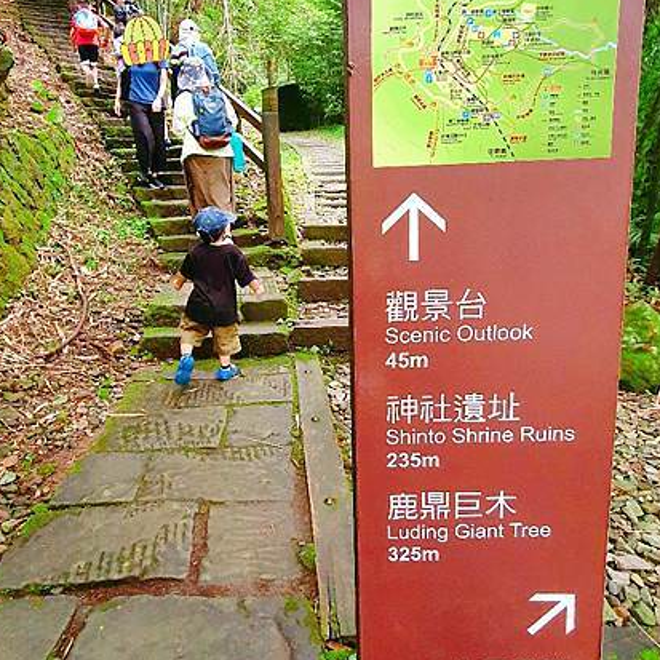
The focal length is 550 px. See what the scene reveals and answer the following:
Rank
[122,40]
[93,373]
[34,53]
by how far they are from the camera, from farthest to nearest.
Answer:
[34,53]
[122,40]
[93,373]

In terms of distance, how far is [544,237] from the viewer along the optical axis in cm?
120

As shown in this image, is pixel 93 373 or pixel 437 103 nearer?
pixel 437 103

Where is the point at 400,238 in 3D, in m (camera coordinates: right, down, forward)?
(0.15, -0.20, 1.18)

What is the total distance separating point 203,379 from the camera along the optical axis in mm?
3542

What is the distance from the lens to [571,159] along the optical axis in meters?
1.16

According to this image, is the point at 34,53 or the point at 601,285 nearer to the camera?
the point at 601,285

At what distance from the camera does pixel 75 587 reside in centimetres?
196

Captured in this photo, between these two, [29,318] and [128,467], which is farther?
[29,318]

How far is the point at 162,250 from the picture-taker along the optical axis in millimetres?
5149

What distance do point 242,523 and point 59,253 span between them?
3.24 m

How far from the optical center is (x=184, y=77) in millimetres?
4251

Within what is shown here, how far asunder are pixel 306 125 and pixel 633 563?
14425 millimetres

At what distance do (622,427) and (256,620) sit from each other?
2.54m

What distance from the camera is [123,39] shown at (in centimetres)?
531

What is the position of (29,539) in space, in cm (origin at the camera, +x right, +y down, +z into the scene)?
(-120, 83, 217)

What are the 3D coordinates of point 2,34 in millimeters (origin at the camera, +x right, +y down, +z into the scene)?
(-4312, -3890, 6491)

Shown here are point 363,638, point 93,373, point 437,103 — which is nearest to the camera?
point 437,103

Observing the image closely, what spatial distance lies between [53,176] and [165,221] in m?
1.19

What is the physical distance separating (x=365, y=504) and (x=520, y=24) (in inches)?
42.2

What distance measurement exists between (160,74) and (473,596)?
229 inches

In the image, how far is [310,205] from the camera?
5739 mm

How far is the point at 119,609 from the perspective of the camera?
6.15 ft
